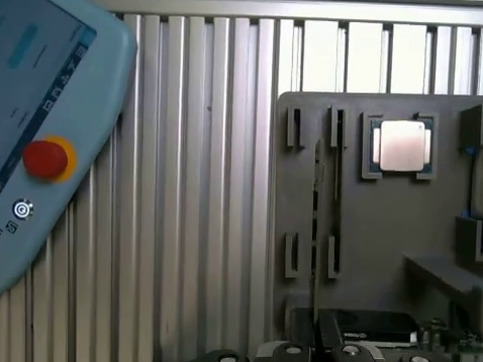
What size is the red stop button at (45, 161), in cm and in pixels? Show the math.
Physical span: about 2.9 cm
Edges: (45, 141), (45, 179)
Apparent span = 179 - 141 = 38 px
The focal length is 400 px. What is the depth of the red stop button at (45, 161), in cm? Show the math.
Depth = focal length * physical span / apparent span = 400 * 2.9 / 38 = 30.5 cm
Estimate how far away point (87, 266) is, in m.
0.361
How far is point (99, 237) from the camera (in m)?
0.360
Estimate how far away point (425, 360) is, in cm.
10.1
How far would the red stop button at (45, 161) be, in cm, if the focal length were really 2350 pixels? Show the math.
Depth = focal length * physical span / apparent span = 2350 * 2.9 / 38 = 179.3 cm
